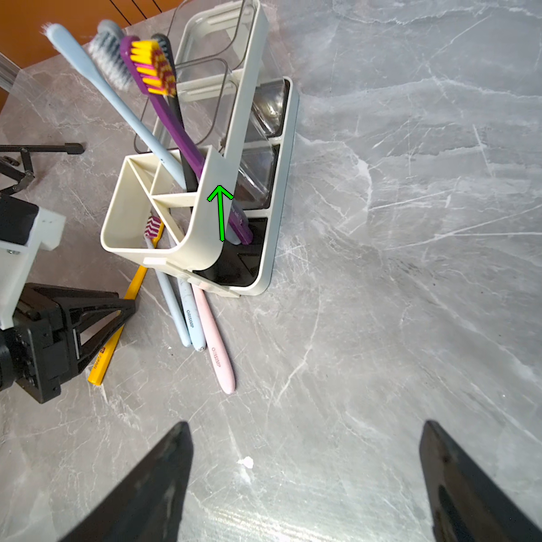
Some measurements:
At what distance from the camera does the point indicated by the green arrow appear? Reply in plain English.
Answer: Somewhere near 21.3 centimetres.
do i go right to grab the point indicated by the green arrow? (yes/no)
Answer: No.
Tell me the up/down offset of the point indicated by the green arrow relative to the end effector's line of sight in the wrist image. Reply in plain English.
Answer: Just 3.8 centimetres up.
